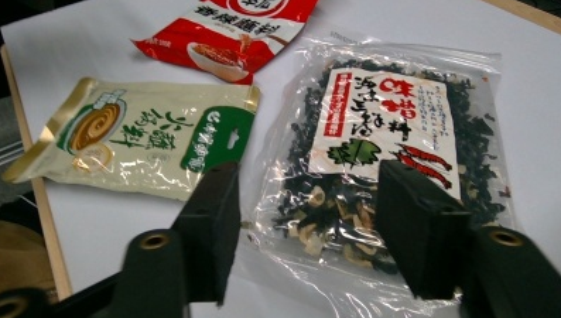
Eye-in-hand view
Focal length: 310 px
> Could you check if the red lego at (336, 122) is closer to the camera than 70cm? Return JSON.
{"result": null}
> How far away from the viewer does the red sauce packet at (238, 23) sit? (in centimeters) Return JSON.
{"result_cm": 35.4}
